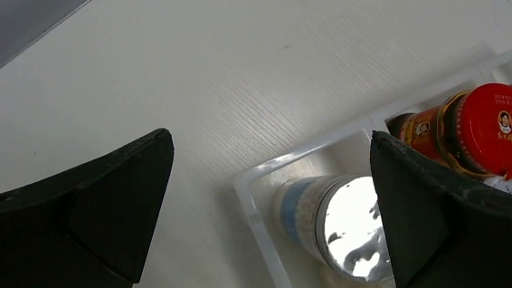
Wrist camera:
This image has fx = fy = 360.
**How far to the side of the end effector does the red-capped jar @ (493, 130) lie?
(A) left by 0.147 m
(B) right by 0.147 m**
(B)

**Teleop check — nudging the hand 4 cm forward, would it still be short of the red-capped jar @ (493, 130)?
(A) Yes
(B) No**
(A)

